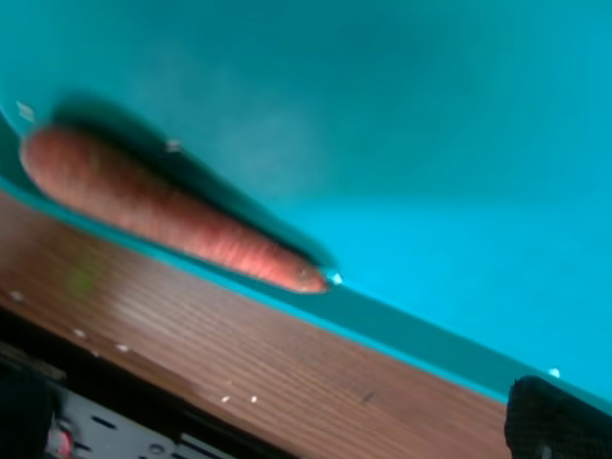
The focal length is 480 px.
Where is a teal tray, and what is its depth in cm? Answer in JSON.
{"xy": [463, 118], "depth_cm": 15.8}
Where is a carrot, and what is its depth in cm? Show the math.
Position in the image: (83, 171)
Edges: (24, 145), (327, 288)
Span in the image = sqrt((327 - 24)^2 + (288 - 145)^2) = 335 px
Physical span ≈ 12.6 cm
Depth = focal length * physical span / span in the image = 480 * 12.6 / 335 = 18.1 cm
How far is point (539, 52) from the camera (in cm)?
14.2
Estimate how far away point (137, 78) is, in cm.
16.7
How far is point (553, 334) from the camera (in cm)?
21.0
